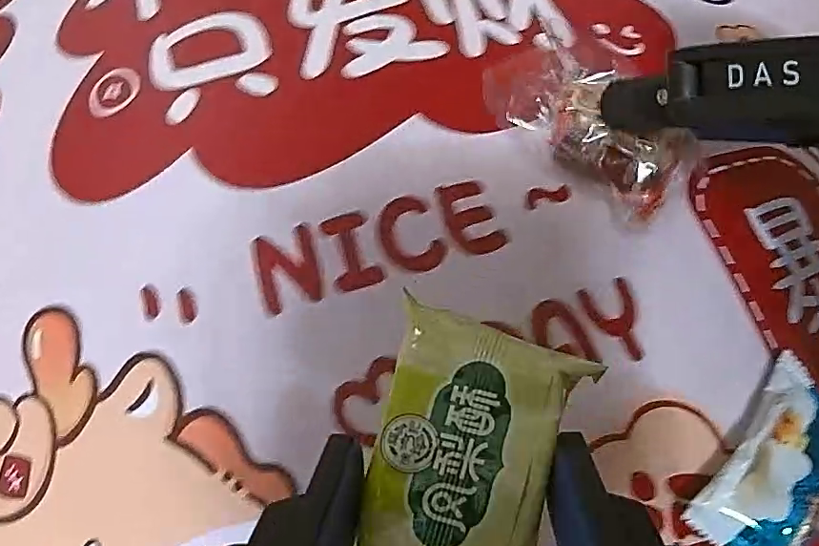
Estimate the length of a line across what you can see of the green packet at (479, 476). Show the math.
Actual size ≈ 3.4 cm
Opposite edges: (375, 451), (544, 492)
Size in the image = sqrt((544 - 375)^2 + (492 - 451)^2) = 174 px
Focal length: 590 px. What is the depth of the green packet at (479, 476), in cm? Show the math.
Distance from the camera = focal length * actual size / size in the image = 590 * 3.4 / 174 = 11.5 cm
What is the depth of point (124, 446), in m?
0.17
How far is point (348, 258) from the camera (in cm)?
20.7
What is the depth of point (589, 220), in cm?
22.4
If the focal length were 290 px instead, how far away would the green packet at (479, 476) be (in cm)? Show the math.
Distance from the camera = focal length * actual size / size in the image = 290 * 3.4 / 174 = 5.7 cm
